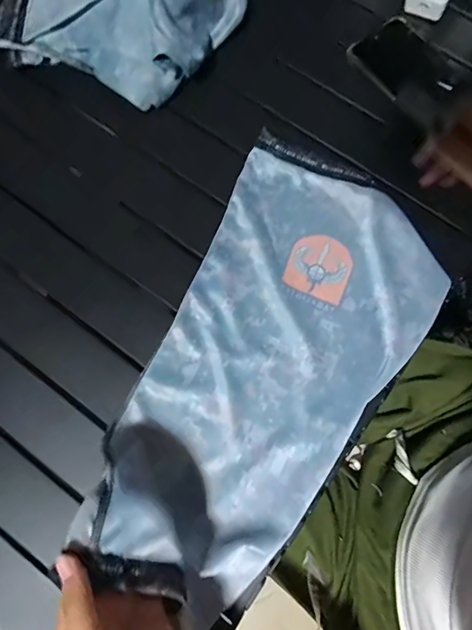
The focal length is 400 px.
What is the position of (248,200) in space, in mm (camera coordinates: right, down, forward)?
(12, -112, 403)

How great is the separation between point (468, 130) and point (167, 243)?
0.270 m

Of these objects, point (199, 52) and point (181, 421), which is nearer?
point (181, 421)

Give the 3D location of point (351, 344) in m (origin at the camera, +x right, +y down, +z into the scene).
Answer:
(0.106, 0.028, 0.369)

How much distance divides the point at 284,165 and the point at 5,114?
29.4 cm

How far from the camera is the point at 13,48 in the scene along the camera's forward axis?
16.40 inches

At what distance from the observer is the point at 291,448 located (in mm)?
346

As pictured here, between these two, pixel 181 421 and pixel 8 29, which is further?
pixel 8 29

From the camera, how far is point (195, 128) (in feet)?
1.412

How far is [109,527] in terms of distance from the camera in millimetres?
263

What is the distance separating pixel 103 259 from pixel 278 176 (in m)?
0.192

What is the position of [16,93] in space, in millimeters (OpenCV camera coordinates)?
(-230, -231, 432)

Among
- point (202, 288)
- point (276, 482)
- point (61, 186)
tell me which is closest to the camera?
point (276, 482)

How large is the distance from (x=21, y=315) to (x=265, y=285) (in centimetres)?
23.0

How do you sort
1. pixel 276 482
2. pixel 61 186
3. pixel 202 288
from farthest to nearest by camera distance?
pixel 61 186 → pixel 202 288 → pixel 276 482

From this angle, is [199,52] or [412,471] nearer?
[412,471]

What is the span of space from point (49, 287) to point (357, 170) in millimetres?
322

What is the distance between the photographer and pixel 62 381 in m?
0.365

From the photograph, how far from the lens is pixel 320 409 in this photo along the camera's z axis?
1.154 feet

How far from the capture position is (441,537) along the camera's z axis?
0.306 m

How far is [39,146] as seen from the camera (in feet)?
1.392

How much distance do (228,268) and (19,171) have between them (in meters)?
0.239

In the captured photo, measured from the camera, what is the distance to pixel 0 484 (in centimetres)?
34.5
